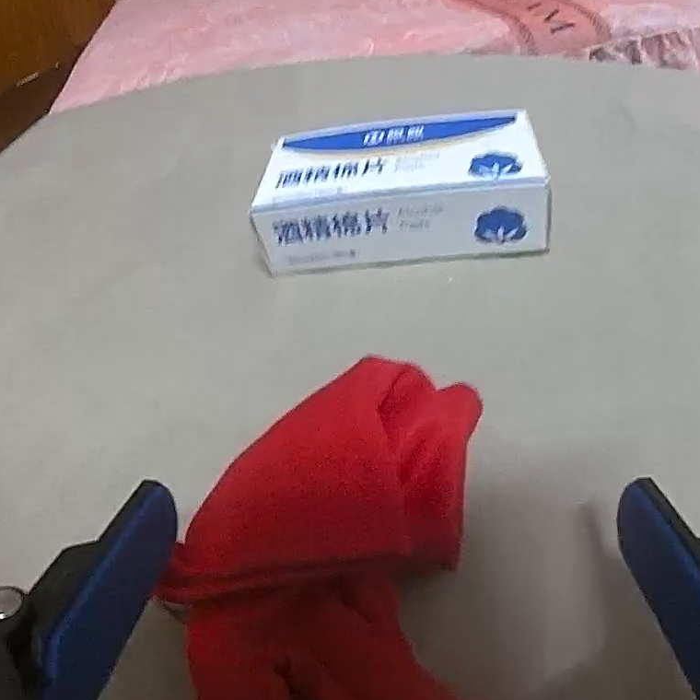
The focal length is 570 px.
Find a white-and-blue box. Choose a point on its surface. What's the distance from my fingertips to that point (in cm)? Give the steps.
Where the fingertips would meet: at (403, 491), depth ≈ 12.9 cm
White-and-blue box: at (444, 186), depth ≈ 18.2 cm
Ahead = object depth − fingertip depth = 18.2 − 12.9 = 5.3 cm
Right of the fingertips ≈ 1.4 cm
Down from the fingertips ≈ -8.6 cm
Distance = √(ahead² + right² + down²) = √(5.3² + 1.4² + (-8.6)²) = 10.2 cm
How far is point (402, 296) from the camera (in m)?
0.196
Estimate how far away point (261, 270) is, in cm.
21.6
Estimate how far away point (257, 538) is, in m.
0.115
